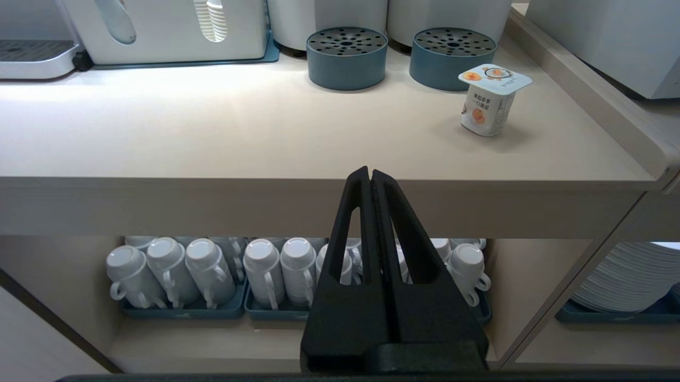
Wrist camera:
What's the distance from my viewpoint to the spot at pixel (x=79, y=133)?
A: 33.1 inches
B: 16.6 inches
B
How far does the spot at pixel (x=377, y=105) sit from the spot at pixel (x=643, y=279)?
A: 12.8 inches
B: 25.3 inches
B
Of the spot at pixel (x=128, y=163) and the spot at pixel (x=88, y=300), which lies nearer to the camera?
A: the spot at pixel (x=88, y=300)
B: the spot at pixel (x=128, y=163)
B
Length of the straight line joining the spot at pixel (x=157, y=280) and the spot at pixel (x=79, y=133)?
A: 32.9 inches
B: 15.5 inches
B
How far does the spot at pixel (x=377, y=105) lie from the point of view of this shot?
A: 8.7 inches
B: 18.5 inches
B
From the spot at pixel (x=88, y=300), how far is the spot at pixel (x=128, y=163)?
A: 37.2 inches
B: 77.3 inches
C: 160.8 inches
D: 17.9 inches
D
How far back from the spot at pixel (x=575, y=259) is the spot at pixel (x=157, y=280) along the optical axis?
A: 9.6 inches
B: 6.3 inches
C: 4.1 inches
A
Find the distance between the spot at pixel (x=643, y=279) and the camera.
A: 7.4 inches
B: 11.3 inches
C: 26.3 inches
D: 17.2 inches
C
